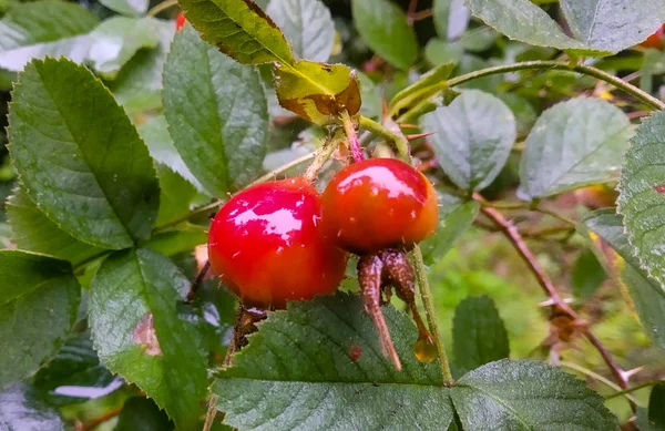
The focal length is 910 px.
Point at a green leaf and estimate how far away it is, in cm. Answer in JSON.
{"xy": [82, 156], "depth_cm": 14.1}
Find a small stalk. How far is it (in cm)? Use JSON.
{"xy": [430, 313], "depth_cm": 11.6}
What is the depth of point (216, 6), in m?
0.113
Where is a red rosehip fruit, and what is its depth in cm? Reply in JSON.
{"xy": [275, 245], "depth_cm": 11.4}
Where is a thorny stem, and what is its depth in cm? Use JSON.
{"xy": [549, 284], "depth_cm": 20.1}
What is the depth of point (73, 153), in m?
0.140
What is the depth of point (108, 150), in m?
0.141
